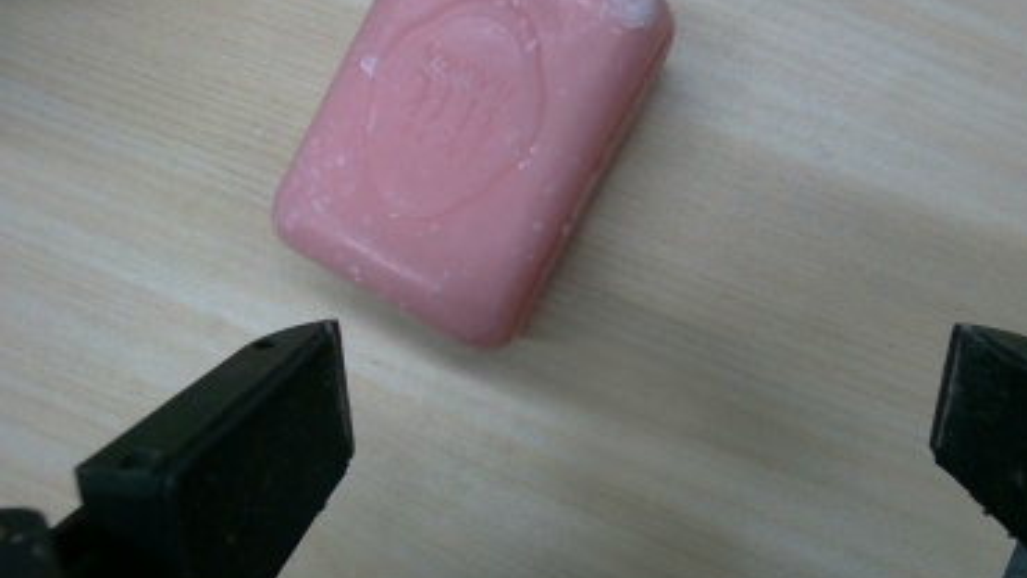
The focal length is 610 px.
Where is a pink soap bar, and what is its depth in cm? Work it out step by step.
Pixel: (501, 68)
Edge pixels: (350, 53), (595, 183)
Size in the image = sqrt((595 - 350)**2 + (183 - 53)**2) = 277 px
Physical size ~ 5.3 cm
Distance from the camera = focal length * physical size / size in the image = 610 * 5.3 / 277 = 11.7 cm
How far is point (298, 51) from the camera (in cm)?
14.6
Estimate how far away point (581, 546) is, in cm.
14.1
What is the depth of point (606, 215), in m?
0.140
